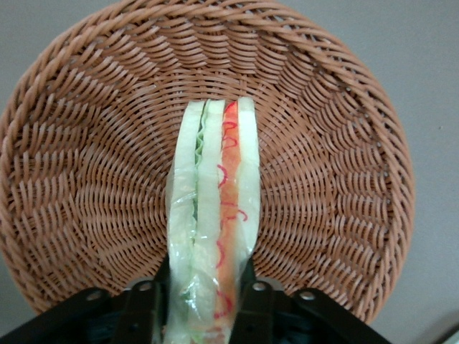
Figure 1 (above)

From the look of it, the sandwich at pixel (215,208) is 5.7 inches from the camera.
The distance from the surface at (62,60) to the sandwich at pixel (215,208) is 5.4 inches.
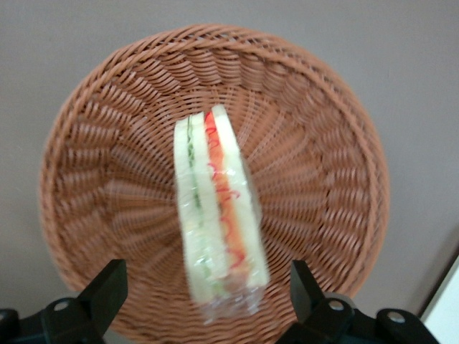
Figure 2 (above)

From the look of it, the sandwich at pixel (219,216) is 7.0 inches from the camera.
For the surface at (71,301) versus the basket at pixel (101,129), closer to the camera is the surface at (71,301).
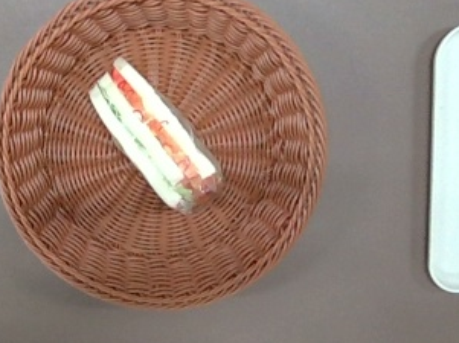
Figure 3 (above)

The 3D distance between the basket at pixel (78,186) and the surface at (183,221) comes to 4.3 inches.
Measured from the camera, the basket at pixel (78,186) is 22.2 inches away.
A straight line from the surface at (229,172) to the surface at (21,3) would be 9.8 inches long.
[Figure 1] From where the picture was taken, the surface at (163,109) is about 8.8 inches away.
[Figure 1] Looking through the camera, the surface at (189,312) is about 5.2 inches away.
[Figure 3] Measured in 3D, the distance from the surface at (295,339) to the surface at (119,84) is 12.8 inches.
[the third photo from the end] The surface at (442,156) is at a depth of 9.3 inches.
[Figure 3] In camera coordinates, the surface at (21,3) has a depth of 21.3 inches.
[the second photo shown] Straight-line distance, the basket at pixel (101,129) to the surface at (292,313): 9.8 inches.
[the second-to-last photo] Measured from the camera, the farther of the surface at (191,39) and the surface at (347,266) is the surface at (347,266).
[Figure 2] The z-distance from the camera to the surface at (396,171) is 11.2 inches.
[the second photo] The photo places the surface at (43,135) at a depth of 10.9 inches.
